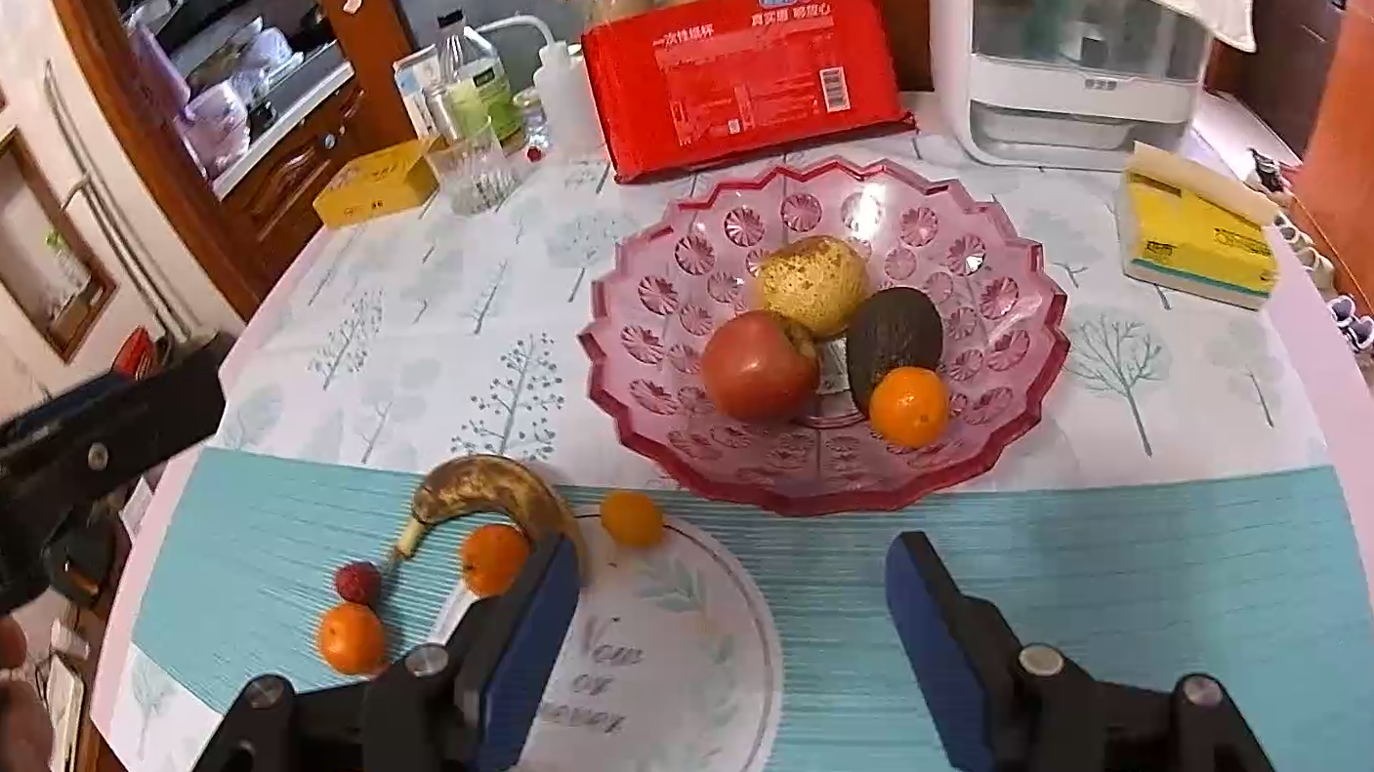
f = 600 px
To list the small orange at [911, 397] ahead of the yellow tissue pack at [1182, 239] when naming things across the image from one edge to the other, which edge, right or left, do you begin at?
left
Would pushing the dark avocado away from the yellow tissue pack send it rightward in this image?
no
